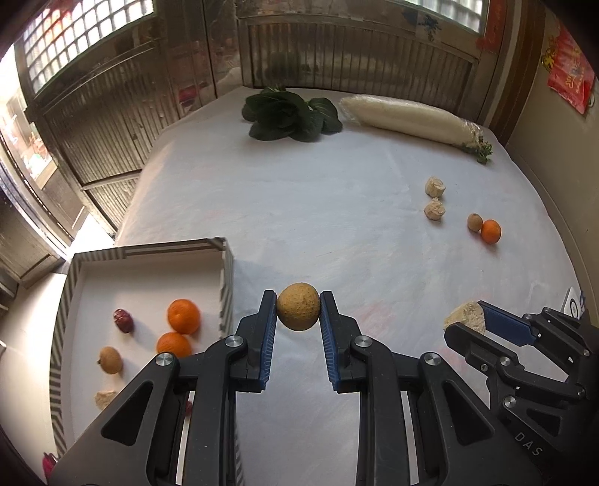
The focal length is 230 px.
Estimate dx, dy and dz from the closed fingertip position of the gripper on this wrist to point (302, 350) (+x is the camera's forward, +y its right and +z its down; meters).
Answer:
(0.051, 0.005, 0.056)

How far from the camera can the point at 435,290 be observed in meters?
0.209

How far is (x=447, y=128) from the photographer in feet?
1.094

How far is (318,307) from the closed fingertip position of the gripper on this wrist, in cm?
2.2

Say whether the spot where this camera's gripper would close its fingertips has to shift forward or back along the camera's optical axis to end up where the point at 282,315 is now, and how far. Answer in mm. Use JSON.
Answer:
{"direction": "back", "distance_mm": 21}

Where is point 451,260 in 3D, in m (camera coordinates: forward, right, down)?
(0.228, 0.183, 0.019)

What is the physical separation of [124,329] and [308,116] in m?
0.385

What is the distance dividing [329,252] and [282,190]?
10.4 centimetres

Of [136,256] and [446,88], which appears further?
[446,88]

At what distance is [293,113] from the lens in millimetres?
349

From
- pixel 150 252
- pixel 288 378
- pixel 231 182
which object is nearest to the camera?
pixel 288 378

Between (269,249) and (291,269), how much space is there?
0.033 m

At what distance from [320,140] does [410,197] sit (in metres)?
0.173

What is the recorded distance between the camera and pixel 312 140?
13.88 inches

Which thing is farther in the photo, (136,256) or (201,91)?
(201,91)

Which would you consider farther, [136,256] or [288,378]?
[136,256]

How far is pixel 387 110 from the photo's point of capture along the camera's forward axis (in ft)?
1.108

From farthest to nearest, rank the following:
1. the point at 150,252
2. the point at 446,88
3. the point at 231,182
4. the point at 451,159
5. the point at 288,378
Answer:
the point at 446,88 > the point at 451,159 > the point at 231,182 > the point at 150,252 > the point at 288,378

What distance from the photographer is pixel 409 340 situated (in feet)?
0.598

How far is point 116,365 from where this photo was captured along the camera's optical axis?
0.146 m

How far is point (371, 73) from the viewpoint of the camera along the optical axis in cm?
44.2

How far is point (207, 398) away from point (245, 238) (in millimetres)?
202

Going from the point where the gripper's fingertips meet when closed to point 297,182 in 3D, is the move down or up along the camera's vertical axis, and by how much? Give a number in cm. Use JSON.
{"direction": "up", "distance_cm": 11.5}

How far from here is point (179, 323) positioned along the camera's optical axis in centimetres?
16.8

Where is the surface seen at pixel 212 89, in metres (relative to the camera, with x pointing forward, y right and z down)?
(0.465, -0.217, -0.398)

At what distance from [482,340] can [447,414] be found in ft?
0.266

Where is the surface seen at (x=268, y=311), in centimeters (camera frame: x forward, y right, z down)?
(10.0, -1.2, 3.0)
